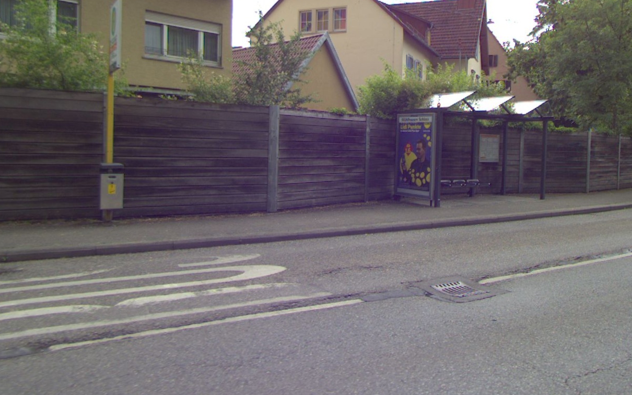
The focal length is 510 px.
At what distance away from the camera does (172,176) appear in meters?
9.45

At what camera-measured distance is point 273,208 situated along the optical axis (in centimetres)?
1033

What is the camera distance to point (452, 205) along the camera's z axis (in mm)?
11631

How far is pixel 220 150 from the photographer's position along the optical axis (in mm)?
9799

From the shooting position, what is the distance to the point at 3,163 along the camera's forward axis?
322 inches

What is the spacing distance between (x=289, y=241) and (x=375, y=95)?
21.3ft

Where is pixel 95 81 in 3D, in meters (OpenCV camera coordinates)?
(-3.93, -2.00, 9.28)

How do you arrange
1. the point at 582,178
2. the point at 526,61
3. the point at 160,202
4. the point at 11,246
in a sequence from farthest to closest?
the point at 526,61 > the point at 582,178 > the point at 160,202 > the point at 11,246

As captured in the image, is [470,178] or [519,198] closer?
[519,198]

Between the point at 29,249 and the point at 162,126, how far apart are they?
3.27 metres

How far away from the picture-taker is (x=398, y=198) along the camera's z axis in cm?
1290

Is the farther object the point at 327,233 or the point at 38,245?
the point at 327,233

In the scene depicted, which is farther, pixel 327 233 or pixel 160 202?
pixel 160 202

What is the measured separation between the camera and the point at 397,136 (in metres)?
13.0

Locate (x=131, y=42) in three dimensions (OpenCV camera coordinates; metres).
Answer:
(-5.93, -4.80, 16.57)

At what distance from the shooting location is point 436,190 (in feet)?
48.2

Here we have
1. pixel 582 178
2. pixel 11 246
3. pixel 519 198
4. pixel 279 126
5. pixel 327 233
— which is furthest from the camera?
pixel 582 178

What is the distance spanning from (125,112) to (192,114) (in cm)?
117

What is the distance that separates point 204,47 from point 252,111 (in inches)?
384

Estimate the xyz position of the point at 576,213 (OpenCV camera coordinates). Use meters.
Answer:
(6.20, 0.38, 11.98)

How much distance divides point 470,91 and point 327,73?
9283mm

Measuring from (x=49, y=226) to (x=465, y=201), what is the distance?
8915 millimetres

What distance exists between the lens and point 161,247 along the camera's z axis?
7.41m
